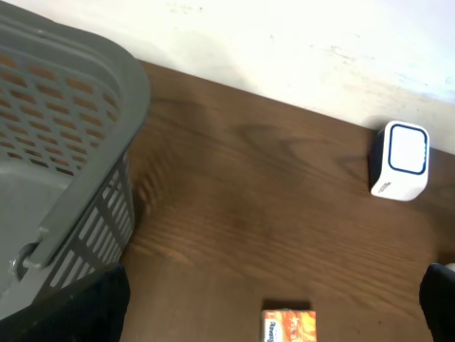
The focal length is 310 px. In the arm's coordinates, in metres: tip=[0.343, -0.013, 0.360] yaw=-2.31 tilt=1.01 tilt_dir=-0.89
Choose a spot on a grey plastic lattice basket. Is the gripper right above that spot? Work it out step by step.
Grey plastic lattice basket: at (58, 94)
Where the gripper would land: (205, 336)
Error right in the picture ≈ -0.184 m
Error up in the picture ≈ 0.205 m
Picture right, in the arm's axes = (cos(yaw), sin(yaw)) = (cos(-2.31), sin(-2.31)) = (-0.674, -0.739)
Picture up, in the arm's axes = (-sin(yaw), cos(yaw)) = (0.739, -0.674)
Move = error right × picture right + error up × picture up = -0.184 × (-0.674, -0.739) + 0.205 × (0.739, -0.674) = (0.276, -0.002) m
New position = tip + move = (0.343, -0.013) + (0.276, -0.002) = (0.619, -0.015) m
Length of the move = √(0.276² + (-0.002)²) = 0.276 m
Lined up (within 0.02 m)? 0.276 ≥ 0.02, so no
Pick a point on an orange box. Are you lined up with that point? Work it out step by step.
Orange box: at (290, 324)
Where the gripper would land: (205, 336)
Error right in the picture ≈ 0.106 m
Error up in the picture ≈ 0.014 m
Picture right, in the arm's axes = (cos(yaw), sin(yaw)) = (cos(-2.31), sin(-2.31)) = (-0.674, -0.739)
Picture up, in the arm's axes = (-sin(yaw), cos(yaw)) = (0.739, -0.674)
Move = error right × picture right + error up × picture up = 0.106 × (-0.674, -0.739) + 0.014 × (0.739, -0.674) = (-0.061, -0.088) m
New position = tip + move = (0.343, -0.013) + (-0.061, -0.088) = (0.282, -0.101) m
Length of the move = √((-0.061)² + (-0.088)²) = 0.107 m
Lined up (within 0.02 m)? 0.107 ≥ 0.02, so no
